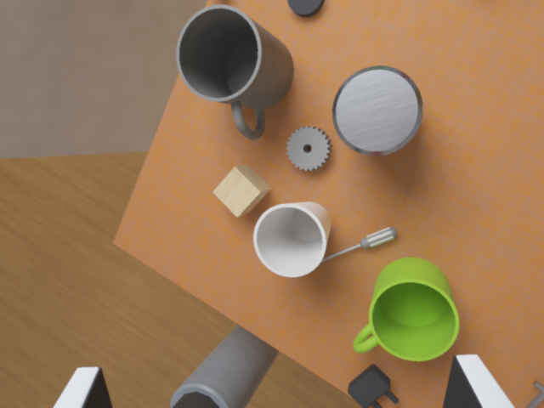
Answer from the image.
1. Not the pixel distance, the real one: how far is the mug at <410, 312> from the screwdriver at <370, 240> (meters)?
0.093
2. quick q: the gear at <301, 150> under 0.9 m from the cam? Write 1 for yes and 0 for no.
1
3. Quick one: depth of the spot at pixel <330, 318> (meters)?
0.509
